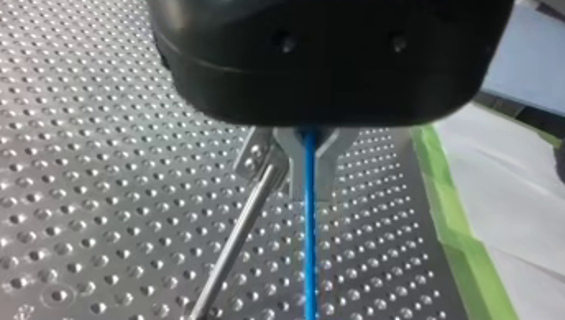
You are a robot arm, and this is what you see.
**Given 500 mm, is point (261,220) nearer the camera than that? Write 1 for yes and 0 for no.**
1

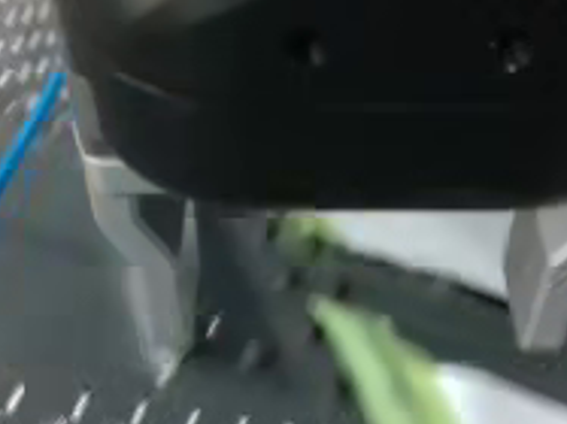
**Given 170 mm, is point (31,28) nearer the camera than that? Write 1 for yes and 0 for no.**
0

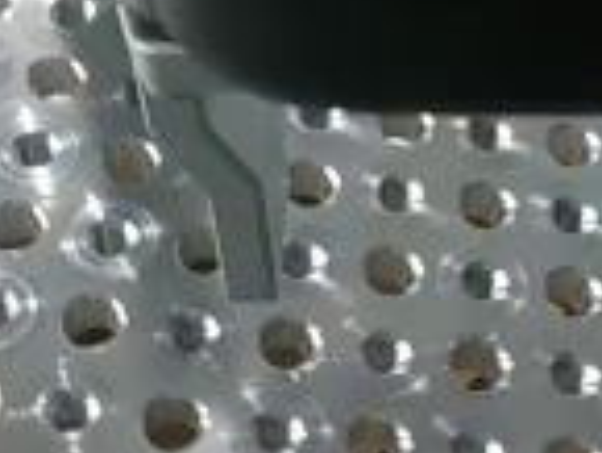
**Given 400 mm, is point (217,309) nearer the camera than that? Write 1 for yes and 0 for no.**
1

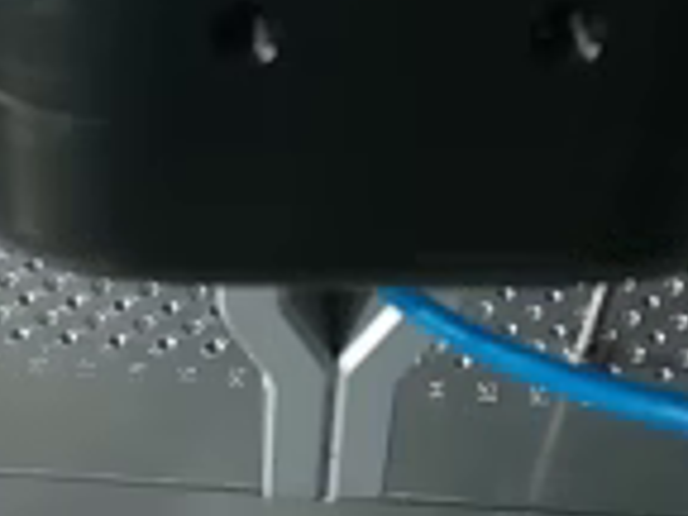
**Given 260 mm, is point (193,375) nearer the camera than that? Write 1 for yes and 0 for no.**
0

